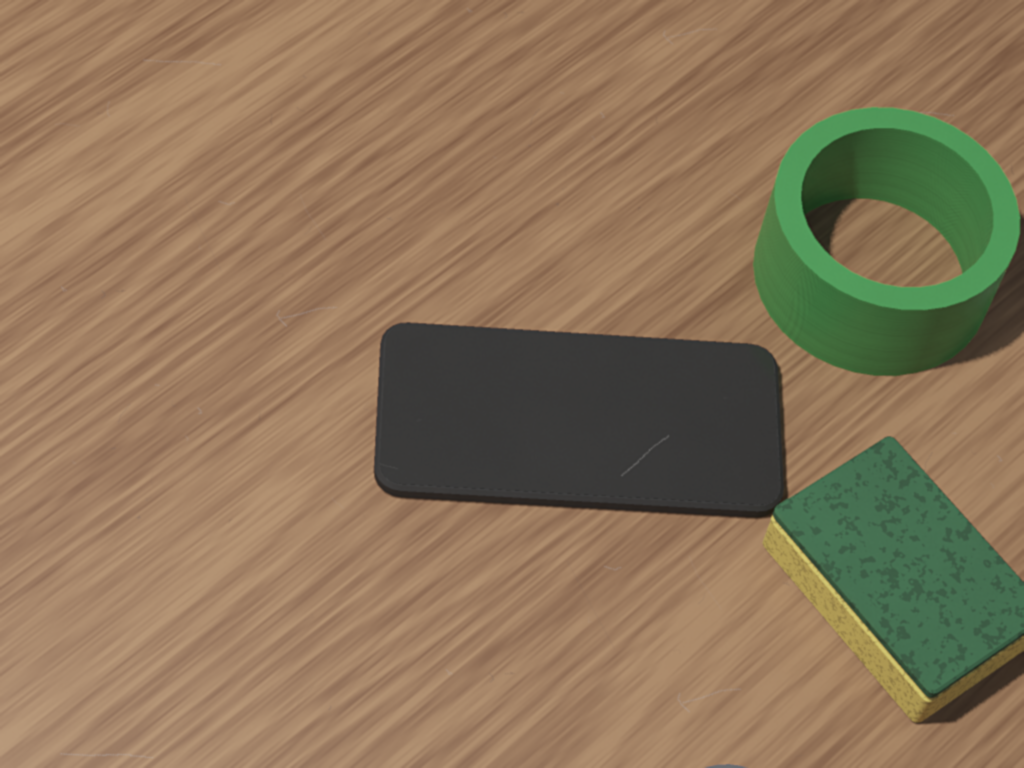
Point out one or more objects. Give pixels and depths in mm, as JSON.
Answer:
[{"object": "sponge", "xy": [901, 577], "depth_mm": 905}]

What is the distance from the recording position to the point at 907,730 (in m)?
0.905

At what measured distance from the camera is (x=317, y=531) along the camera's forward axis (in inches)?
36.45

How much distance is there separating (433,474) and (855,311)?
0.566 feet

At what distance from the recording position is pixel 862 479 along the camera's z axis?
0.926 meters

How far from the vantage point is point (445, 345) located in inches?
37.94

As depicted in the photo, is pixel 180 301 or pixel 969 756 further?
pixel 180 301

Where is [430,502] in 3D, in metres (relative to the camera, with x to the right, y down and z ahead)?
(-0.031, 0.044, 0.936)

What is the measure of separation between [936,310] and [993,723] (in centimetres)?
15.7

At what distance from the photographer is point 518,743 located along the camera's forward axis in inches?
34.98

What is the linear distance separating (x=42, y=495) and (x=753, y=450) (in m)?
0.268

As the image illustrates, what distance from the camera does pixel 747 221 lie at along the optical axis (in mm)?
1018

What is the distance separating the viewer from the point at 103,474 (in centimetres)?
93.0

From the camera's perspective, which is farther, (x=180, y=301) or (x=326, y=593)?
(x=180, y=301)

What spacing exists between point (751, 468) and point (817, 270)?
7.9 cm

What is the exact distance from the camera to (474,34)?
3.466 feet

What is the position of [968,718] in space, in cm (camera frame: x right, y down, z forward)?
(16.6, 12.2, 91.0)
